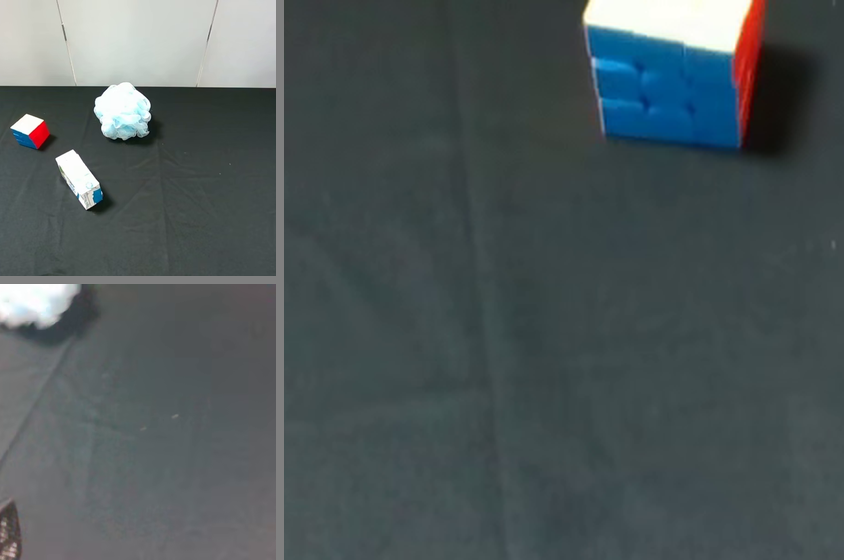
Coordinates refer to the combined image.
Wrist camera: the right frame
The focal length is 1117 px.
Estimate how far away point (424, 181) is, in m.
0.433
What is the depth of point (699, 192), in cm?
42.5
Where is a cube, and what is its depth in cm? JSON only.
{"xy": [678, 42], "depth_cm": 39.7}
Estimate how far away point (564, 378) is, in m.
0.388
